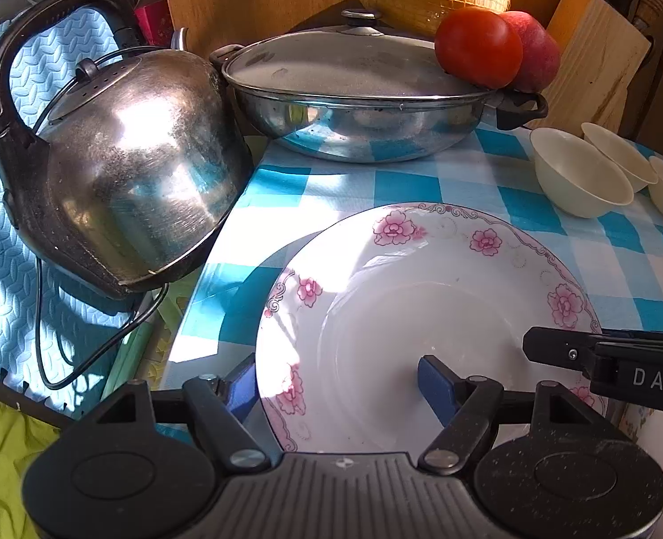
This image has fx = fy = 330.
camera range to point (574,317): 5.5 inches.
point (422,41) ↔ point (196,386) distance: 12.1 inches.
camera range to point (422,240): 7.2 inches.
